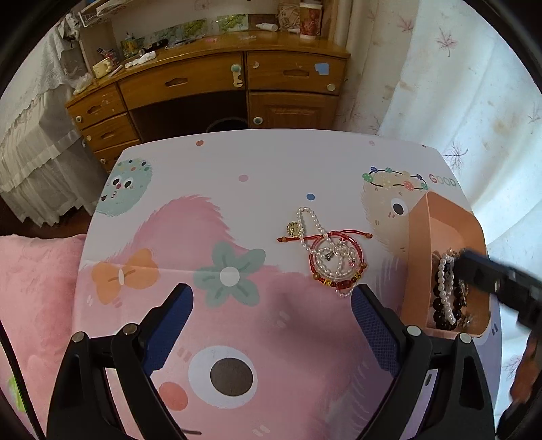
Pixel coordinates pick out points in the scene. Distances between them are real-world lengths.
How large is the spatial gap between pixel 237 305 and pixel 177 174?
204 millimetres

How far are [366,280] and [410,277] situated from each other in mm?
57

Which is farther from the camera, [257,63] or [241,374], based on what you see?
[257,63]

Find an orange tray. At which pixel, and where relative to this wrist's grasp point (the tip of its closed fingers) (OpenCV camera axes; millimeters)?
[420,237], offset (178, -26, 70)

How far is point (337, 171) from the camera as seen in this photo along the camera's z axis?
279 millimetres

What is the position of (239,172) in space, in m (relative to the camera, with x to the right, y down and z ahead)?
(-0.042, -0.078, 0.275)

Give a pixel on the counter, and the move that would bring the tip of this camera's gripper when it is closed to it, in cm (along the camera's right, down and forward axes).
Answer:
[237,162], offset (-4.6, -13.0, 15.3)

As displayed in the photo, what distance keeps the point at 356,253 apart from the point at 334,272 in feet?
0.120

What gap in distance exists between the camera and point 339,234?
0.754 ft

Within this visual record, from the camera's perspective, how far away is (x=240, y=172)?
27.6 centimetres

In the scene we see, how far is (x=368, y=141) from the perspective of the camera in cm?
31.8

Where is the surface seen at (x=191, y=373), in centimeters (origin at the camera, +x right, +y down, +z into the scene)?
(-7.7, 14.2, 15.9)

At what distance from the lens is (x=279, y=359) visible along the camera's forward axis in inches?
6.69

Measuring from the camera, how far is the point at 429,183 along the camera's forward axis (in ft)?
0.916

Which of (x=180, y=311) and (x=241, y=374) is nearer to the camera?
(x=180, y=311)

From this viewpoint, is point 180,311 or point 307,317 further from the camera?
point 307,317

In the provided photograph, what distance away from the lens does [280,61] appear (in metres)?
0.510

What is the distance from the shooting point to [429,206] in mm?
232

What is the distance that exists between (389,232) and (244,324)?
0.665ft
